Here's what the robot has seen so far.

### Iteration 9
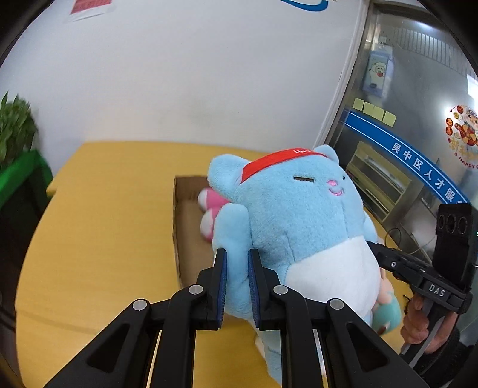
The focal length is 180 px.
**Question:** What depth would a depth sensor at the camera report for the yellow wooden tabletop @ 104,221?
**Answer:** 14.0 in

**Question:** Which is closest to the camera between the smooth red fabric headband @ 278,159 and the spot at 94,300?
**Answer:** the smooth red fabric headband @ 278,159

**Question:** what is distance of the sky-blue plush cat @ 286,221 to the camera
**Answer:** 4.3 in

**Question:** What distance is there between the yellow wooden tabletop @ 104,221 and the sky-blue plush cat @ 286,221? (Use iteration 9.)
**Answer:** 16.6 in


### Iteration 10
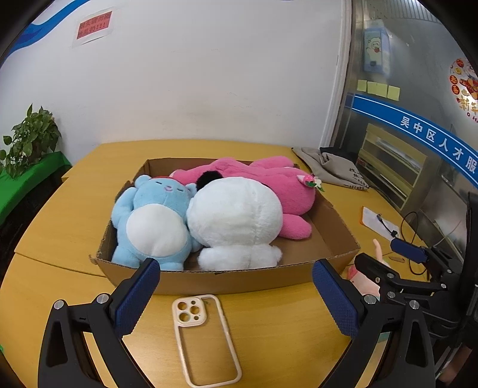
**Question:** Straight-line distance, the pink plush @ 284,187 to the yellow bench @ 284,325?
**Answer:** 10.8 in


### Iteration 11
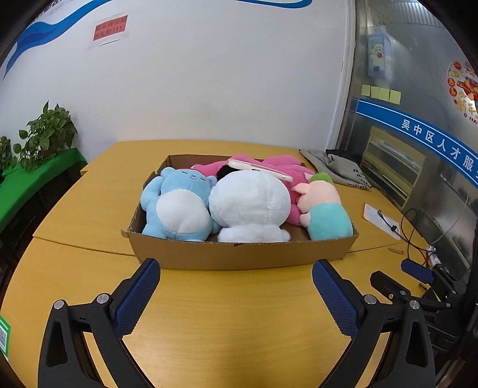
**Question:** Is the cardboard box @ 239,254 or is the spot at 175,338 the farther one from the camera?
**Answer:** the cardboard box @ 239,254

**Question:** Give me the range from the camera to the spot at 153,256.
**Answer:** 10.9 in

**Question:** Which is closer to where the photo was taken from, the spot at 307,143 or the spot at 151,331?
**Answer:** the spot at 151,331

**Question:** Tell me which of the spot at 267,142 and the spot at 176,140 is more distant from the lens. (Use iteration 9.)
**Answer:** the spot at 267,142

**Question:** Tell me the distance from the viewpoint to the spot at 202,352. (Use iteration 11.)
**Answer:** 7.7 in

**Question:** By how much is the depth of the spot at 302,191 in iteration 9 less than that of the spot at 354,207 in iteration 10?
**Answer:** 17.1 in

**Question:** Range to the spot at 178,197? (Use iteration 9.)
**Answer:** 18.4 in

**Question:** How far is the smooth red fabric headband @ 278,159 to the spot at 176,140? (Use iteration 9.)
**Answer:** 31.3 in

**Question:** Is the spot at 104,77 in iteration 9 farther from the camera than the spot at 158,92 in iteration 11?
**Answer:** no

